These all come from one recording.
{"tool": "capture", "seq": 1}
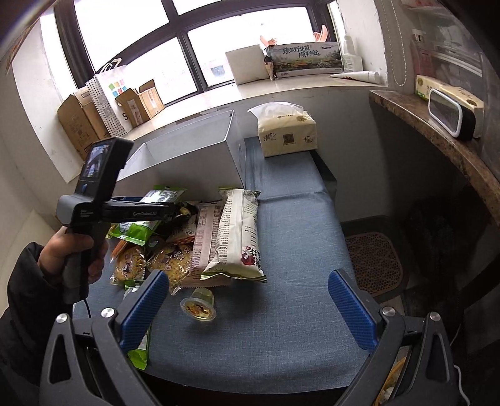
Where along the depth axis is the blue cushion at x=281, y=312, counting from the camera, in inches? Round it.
Roughly 8 inches.

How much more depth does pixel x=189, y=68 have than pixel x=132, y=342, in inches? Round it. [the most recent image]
Approximately 29 inches.

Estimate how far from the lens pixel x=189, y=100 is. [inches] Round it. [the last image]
I'd say 32 inches.

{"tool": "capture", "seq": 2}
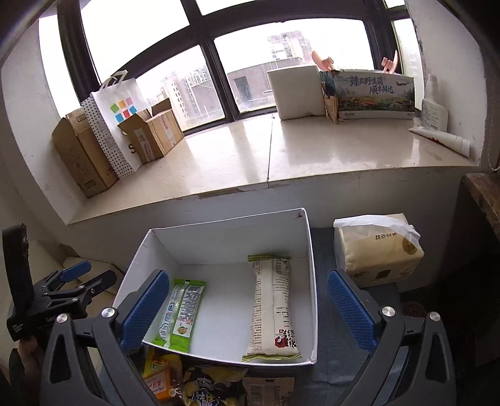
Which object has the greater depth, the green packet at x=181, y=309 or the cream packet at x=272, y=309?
That would be the green packet.

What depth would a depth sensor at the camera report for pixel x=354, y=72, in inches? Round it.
Roughly 14 inches.

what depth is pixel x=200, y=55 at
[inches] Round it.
Looks like 23 inches.

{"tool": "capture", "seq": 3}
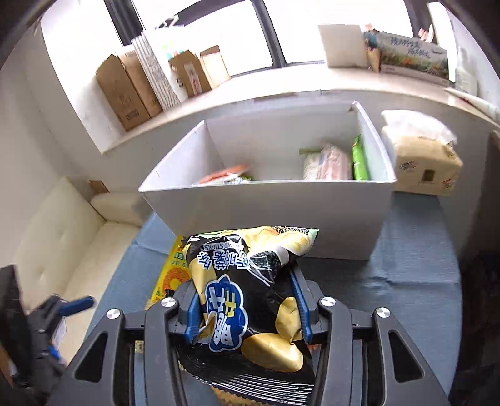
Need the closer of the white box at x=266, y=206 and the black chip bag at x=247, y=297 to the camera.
That would be the black chip bag.

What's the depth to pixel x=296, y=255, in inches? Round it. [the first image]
I'd estimate 10 inches.

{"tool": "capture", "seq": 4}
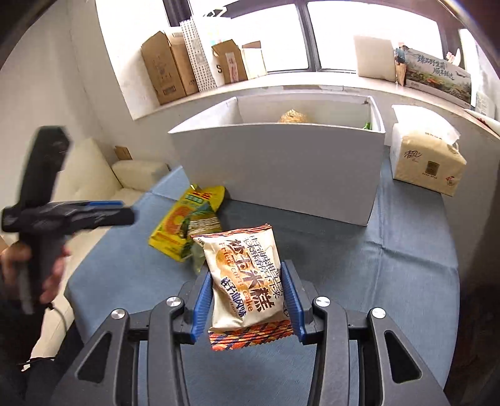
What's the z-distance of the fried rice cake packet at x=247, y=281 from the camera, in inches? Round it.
Roughly 4 inches.

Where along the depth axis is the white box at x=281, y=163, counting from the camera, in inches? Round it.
8 inches from the camera.

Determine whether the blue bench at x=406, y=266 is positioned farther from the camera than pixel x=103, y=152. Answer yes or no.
No

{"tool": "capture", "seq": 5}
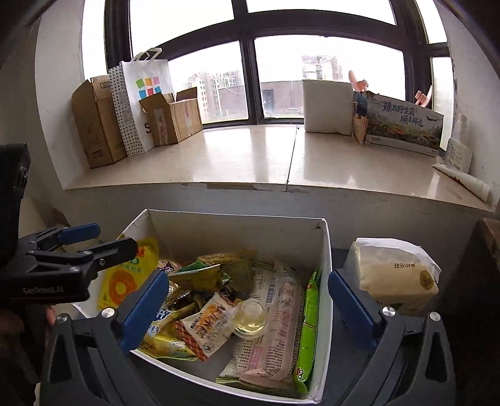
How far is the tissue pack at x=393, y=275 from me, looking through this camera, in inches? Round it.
I'd estimate 7 inches.

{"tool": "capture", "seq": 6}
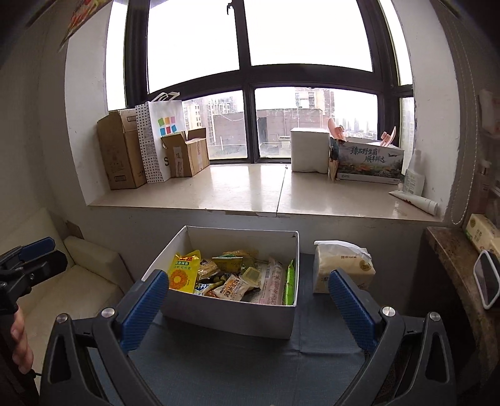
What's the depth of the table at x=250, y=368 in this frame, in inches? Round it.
The table at x=250, y=368 sits about 10 inches away.

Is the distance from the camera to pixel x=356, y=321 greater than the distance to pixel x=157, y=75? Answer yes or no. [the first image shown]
No

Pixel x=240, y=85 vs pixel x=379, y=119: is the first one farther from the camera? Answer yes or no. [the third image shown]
Yes

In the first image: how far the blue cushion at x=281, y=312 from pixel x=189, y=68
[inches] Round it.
Around 45 inches.

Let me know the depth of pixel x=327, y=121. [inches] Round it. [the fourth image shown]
About 12 inches.

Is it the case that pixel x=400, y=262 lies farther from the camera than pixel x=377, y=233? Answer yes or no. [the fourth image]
No

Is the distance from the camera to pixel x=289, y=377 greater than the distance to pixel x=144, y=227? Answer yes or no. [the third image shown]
No

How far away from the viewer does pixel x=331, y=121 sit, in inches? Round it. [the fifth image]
It's 20 inches away.

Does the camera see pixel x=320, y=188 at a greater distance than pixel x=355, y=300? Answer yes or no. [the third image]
No

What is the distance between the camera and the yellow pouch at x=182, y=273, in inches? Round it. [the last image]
It's roughly 15 inches from the lens.

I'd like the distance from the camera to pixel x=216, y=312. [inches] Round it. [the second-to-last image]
Roughly 8 inches from the viewpoint.

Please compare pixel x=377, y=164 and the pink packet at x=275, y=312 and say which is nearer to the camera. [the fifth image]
The pink packet at x=275, y=312.

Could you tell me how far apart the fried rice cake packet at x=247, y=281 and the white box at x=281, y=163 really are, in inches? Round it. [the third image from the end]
I get 6 inches.

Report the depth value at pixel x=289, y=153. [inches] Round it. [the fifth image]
Roughly 16 inches from the viewpoint.

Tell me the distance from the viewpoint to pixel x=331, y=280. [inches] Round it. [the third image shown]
About 8 inches.

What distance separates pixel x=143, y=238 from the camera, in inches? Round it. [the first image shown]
I'd say 9 inches.

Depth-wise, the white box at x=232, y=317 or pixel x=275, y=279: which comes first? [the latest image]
Pretty sure it's the white box at x=232, y=317.

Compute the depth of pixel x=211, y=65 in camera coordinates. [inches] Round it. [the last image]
It's roughly 32 inches from the lens.

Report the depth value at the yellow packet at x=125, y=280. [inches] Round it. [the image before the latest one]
The camera is 8 inches from the yellow packet at x=125, y=280.

